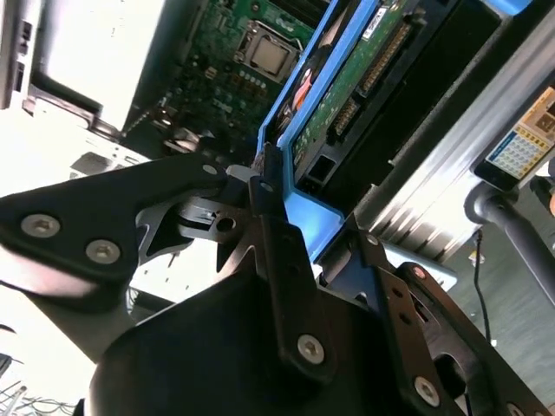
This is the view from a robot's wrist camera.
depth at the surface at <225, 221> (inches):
4.3
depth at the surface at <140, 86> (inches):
12.1
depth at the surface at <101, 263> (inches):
2.6
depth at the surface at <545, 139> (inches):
18.5
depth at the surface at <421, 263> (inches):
22.3
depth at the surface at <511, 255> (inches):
64.0
